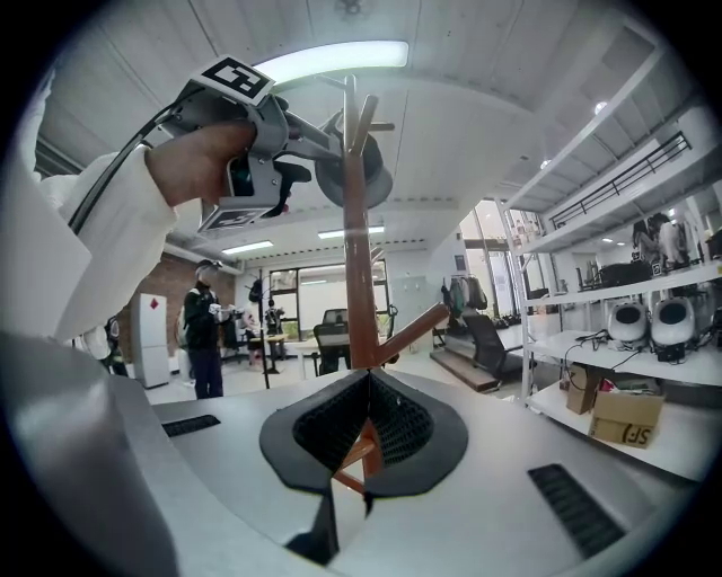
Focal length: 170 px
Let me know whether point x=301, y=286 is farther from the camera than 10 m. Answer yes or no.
no
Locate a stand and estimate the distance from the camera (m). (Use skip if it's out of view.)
x=355, y=283, 0.2 m
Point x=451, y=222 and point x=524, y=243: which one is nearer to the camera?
point x=524, y=243
